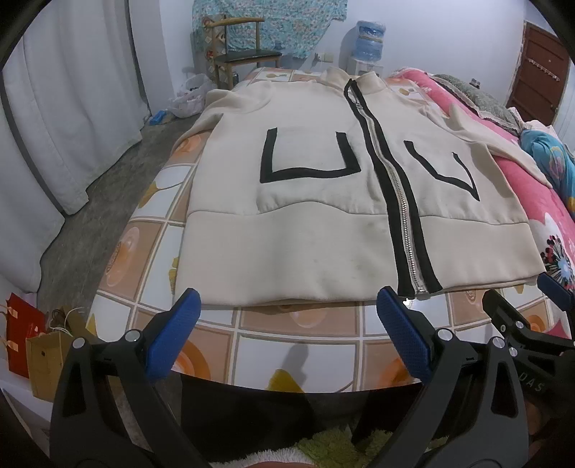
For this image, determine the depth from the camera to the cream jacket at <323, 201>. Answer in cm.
22.6cm.

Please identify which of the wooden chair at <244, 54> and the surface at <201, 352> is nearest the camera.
The surface at <201, 352>.

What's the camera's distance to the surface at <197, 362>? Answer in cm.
14.2cm.

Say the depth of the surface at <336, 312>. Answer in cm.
16.9cm.

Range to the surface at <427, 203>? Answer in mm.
218mm.

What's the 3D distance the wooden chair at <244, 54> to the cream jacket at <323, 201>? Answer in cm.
156.8cm.

